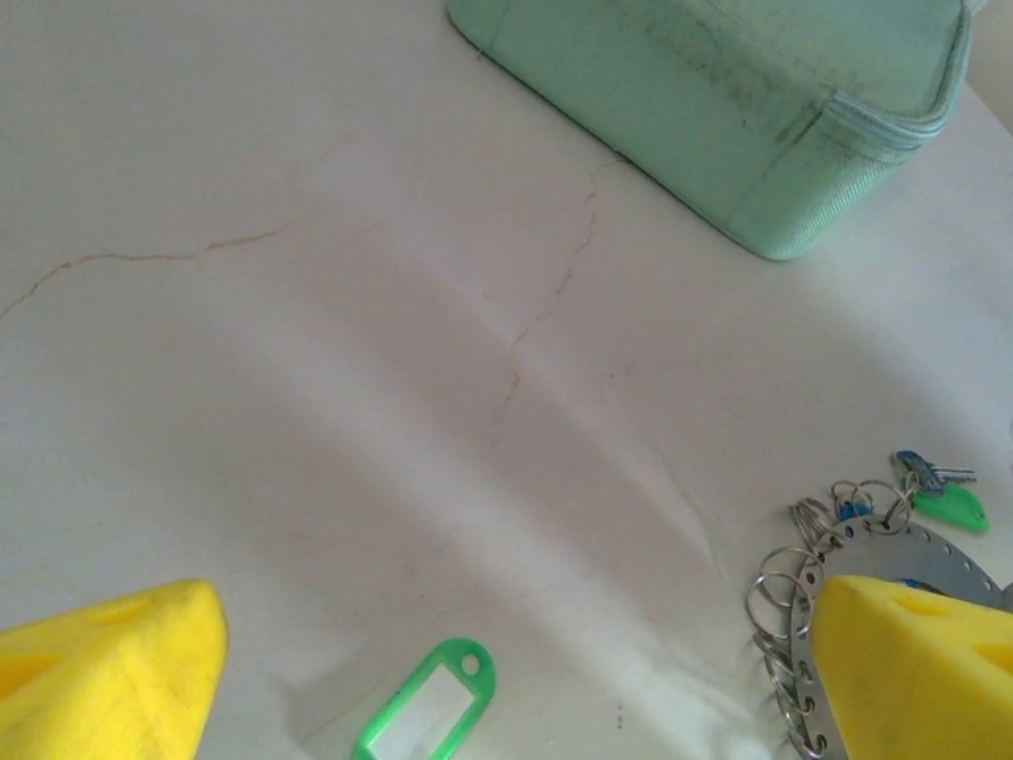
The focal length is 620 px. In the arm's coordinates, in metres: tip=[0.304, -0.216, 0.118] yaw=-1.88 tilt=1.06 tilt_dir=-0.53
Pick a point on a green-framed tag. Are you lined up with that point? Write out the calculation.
Green-framed tag: pixel (428, 722)
Where the gripper would land if lowered vertically: (387, 687)
Gap right in the picture ≈ 0.012 m
Gap up in the picture ≈ -0.009 m
Picture right, in the arm's axes = (cos(yaw), sin(yaw)) = (cos(-1.88), sin(-1.88)) = (-0.304, -0.953)
Picture up, in the arm's axes = (-sin(yaw), cos(yaw)) = (0.953, -0.304)
Move = gap right × picture right + gap up × picture up = 0.012 × (-0.304, -0.953) + (-0.009) × (0.953, -0.304) = (-0.012, -0.009) m
Target = tip + move = (0.304, -0.216) + (-0.012, -0.009) = (0.292, -0.225) m
Distance to move = √((-0.012)² + (-0.009)²) = 0.015 m
Lined up (within 0.02 m)? 0.015 < 0.02, so yes
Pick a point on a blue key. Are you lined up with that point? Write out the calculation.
Blue key: pixel (926, 471)
Where the gripper would land if lowered vertically: (387, 687)
Gap right in the picture ≈ 0.242 m
Gap up in the picture ≈ 0.097 m
Picture right, in the arm's axes = (cos(yaw), sin(yaw)) = (cos(-1.88), sin(-1.88)) = (-0.304, -0.953)
Picture up, in the arm's axes = (-sin(yaw), cos(yaw)) = (0.953, -0.304)
Move = gap right × picture right + gap up × picture up = 0.242 × (-0.304, -0.953) + 0.097 × (0.953, -0.304) = (0.019, -0.260) m
Target = tip + move = (0.304, -0.216) + (0.019, -0.260) = (0.323, -0.476) m
Distance to move = √(0.019² + (-0.260)²) = 0.261 m
Lined up (within 0.02 m)? 0.261 ≥ 0.02, so no
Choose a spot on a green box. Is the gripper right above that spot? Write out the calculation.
Green box: pixel (730, 111)
Where the gripper would land if lowered vertically: (387, 687)
Gap right in the picture ≈ 0.124 m
Gap up in the picture ≈ 0.237 m
Picture right, in the arm's axes = (cos(yaw), sin(yaw)) = (cos(-1.88), sin(-1.88)) = (-0.304, -0.953)
Picture up, in the arm's axes = (-sin(yaw), cos(yaw)) = (0.953, -0.304)
Move = gap right × picture right + gap up × picture up = 0.124 × (-0.304, -0.953) + 0.237 × (0.953, -0.304) = (0.188, -0.190) m
Target = tip + move = (0.304, -0.216) + (0.188, -0.190) = (0.492, -0.406) m
Distance to move = √(0.188² + (-0.190)²) = 0.267 m
Lined up (within 0.02 m)? 0.267 ≥ 0.02, so no
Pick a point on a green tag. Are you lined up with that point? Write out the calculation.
Green tag: pixel (953, 505)
Where the gripper would land if lowered vertically: (387, 687)
Gap right in the picture ≈ 0.253 m
Gap up in the picture ≈ 0.082 m
Picture right, in the arm's axes = (cos(yaw), sin(yaw)) = (cos(-1.88), sin(-1.88)) = (-0.304, -0.953)
Picture up, in the arm's axes = (-sin(yaw), cos(yaw)) = (0.953, -0.304)
Move = gap right × picture right + gap up × picture up = 0.253 × (-0.304, -0.953) + 0.082 × (0.953, -0.304) = (0.001, -0.266) m
Target = tip + move = (0.304, -0.216) + (0.001, -0.266) = (0.305, -0.482) m
Distance to move = √(0.001² + (-0.266)²) = 0.266 m
Lined up (within 0.02 m)? 0.266 ≥ 0.02, so no
